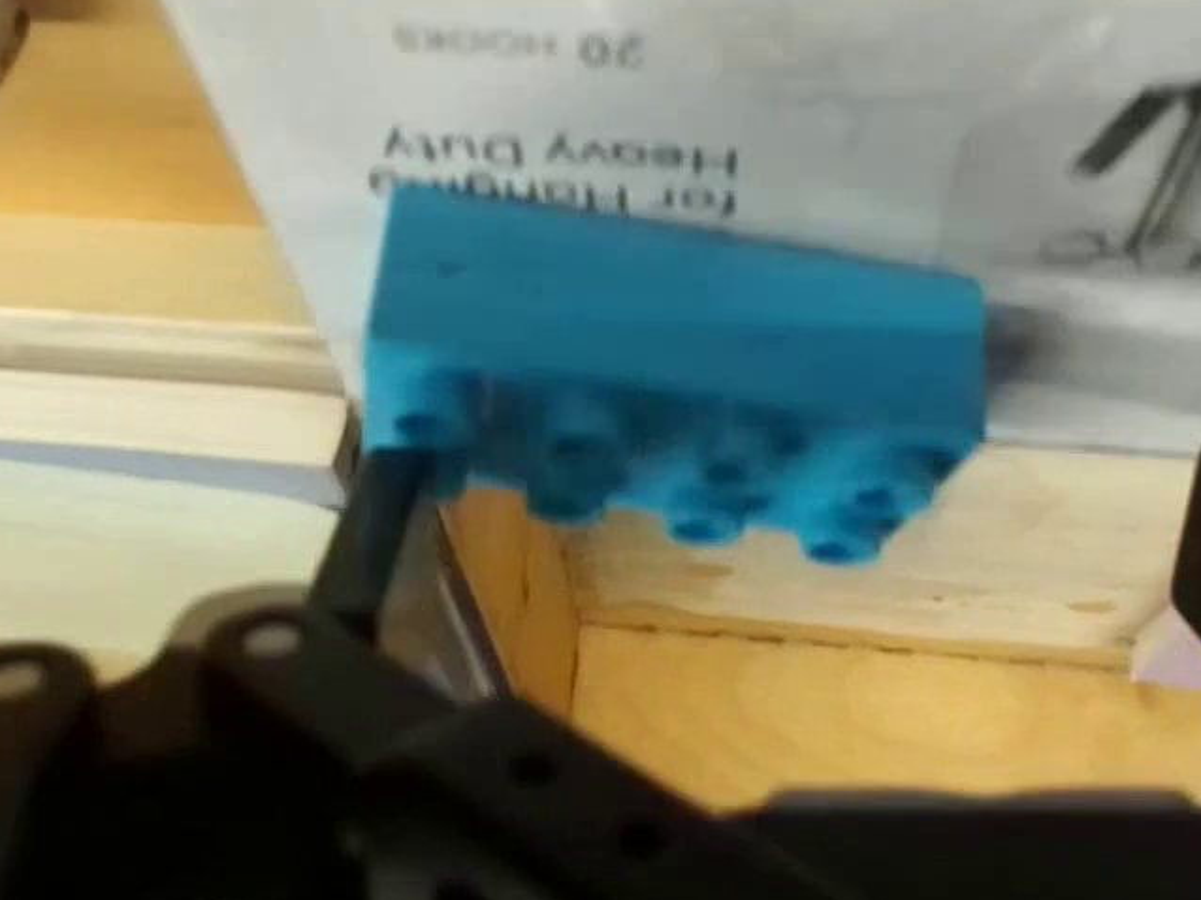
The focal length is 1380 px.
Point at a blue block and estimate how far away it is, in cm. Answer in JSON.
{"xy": [703, 379], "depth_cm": 14.0}
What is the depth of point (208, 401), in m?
0.307
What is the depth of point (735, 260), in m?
0.146
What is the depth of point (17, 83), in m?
0.286
